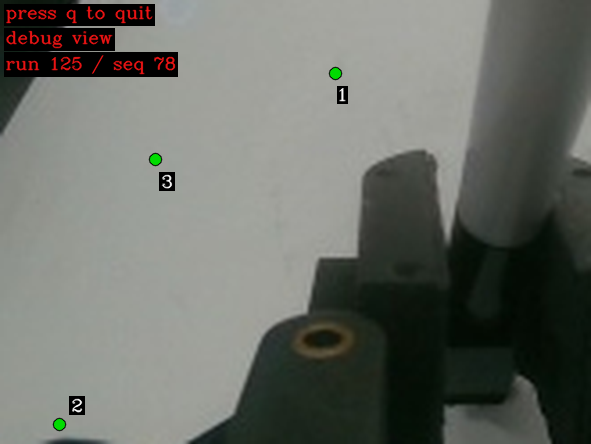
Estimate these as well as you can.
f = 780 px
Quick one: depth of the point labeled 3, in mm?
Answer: 214 mm
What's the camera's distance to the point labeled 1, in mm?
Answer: 175 mm
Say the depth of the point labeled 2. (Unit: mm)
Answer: 197 mm
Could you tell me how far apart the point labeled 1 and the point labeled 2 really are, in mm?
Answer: 106 mm
